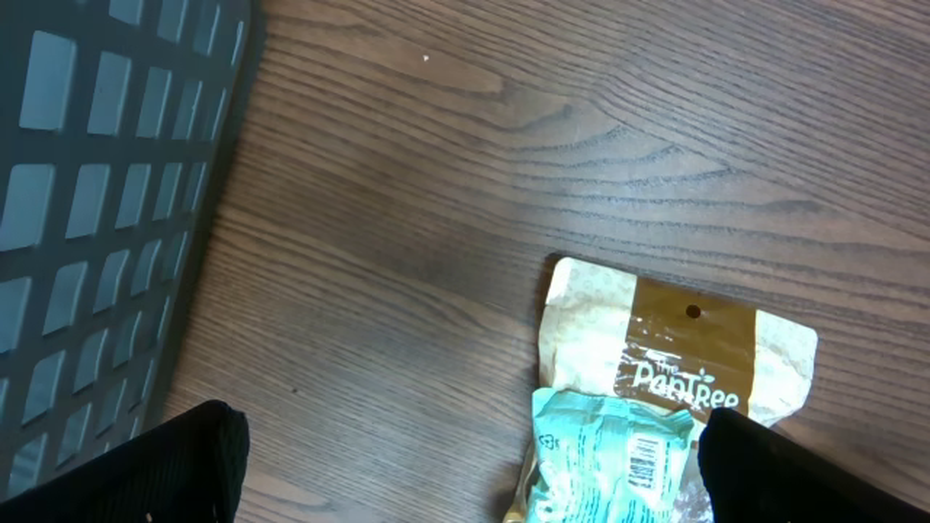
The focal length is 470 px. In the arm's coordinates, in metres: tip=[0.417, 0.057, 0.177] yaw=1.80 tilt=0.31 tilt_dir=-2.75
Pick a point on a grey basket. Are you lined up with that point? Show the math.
Grey basket: pixel (121, 67)
Spot straight below the gripper: (481, 273)
Gap right in the picture ≈ -0.112 m
Gap up in the picture ≈ 0.086 m
Picture right, in the arm's axes = (cos(yaw), sin(yaw)) = (cos(1.80), sin(1.80)) = (-0.227, 0.974)
Picture up, in the arm's axes = (-sin(yaw), cos(yaw)) = (-0.974, -0.227)
Move = gap right × picture right + gap up × picture up = -0.112 × (-0.227, 0.974) + 0.086 × (-0.974, -0.227) = (-0.058, -0.129) m
Goal = tip + move = (0.417, 0.057) + (-0.058, -0.129) = (0.359, -0.072) m
Length of the move = √((-0.058)² + (-0.129)²) = 0.141 m
Lined up (within 0.02 m)? 0.141 ≥ 0.02, so no
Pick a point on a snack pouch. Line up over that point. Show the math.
Snack pouch: pixel (612, 448)
Spot straight below the gripper: (481, 273)
Gap right in the picture ≈ 0.068 m
Gap up in the picture ≈ -0.079 m
Picture right, in the arm's axes = (cos(yaw), sin(yaw)) = (cos(1.80), sin(1.80)) = (-0.227, 0.974)
Picture up, in the arm's axes = (-sin(yaw), cos(yaw)) = (-0.974, -0.227)
Move = gap right × picture right + gap up × picture up = 0.068 × (-0.227, 0.974) + (-0.079) × (-0.974, -0.227) = (0.062, 0.084) m
Goal = tip + move = (0.417, 0.057) + (0.062, 0.084) = (0.479, 0.141) m
Length of the move = √(0.062² + 0.084²) = 0.104 m
Lined up already (within 0.02 m)? 0.104 ≥ 0.02, so no
